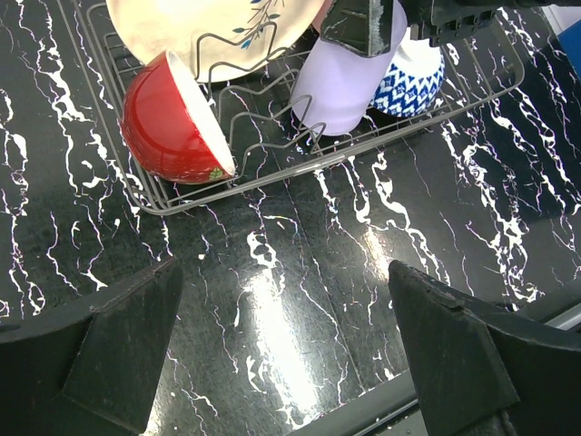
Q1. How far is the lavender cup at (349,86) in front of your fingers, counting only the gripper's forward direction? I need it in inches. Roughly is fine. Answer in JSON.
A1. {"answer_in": 9}

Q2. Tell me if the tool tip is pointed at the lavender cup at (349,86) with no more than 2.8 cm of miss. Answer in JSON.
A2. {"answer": false}

